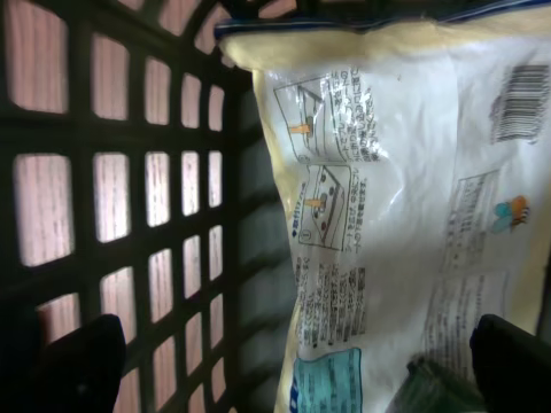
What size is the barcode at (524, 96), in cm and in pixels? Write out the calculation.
Physical size ~ 2.3 cm
Opposite edges: (515, 138), (531, 65)
Size in the image = sqrt((531 - 515)**2 + (138 - 65)**2) = 75 px
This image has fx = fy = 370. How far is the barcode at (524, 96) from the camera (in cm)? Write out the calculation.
Distance = focal length * physical size / size in the image = 370 * 2.3 / 75 = 11.3 cm
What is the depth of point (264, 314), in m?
0.205
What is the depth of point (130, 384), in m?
0.121
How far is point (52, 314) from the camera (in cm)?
9.1
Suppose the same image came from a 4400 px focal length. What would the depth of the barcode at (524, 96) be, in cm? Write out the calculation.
Distance = focal length * physical size / size in the image = 4400 * 2.3 / 75 = 134.9 cm
